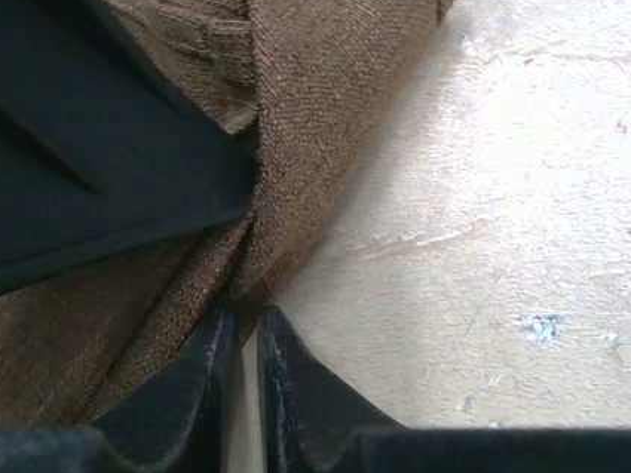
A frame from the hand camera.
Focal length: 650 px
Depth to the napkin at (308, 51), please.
That's 0.123 m.

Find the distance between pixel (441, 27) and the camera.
Around 0.154 m.

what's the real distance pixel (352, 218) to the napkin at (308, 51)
It's about 0.044 m.

